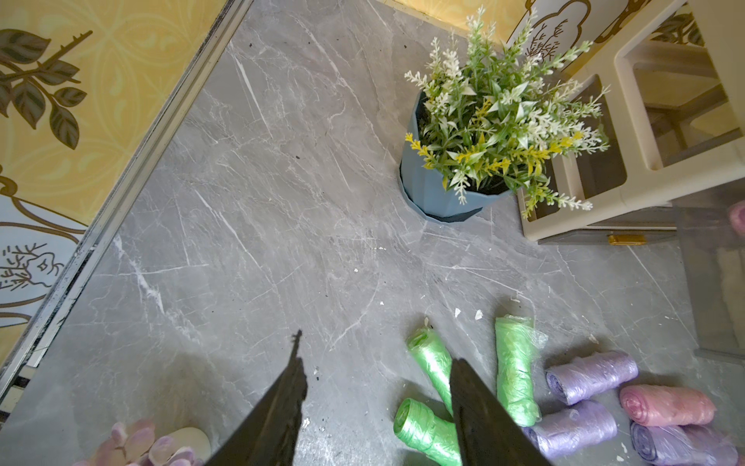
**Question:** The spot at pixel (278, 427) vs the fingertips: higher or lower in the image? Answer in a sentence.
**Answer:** The spot at pixel (278, 427) is lower in the image.

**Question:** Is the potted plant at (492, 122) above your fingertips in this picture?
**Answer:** Yes.

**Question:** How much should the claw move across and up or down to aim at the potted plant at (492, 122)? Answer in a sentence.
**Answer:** Slide 3.9 inches right and 2.5 inches up.

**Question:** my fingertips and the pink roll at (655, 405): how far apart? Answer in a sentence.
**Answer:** I estimate 16.6 inches.

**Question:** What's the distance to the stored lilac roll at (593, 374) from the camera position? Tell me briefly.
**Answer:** Around 12.1 inches.

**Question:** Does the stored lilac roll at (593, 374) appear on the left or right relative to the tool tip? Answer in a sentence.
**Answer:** I'd say right.

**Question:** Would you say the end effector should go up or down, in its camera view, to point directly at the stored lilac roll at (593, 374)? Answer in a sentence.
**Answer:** The answer is down.

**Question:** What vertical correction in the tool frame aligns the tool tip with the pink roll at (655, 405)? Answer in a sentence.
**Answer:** Shift 9.0 inches down.

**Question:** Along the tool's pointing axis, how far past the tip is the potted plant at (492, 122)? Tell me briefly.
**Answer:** 6.6 inches from the fingertips.

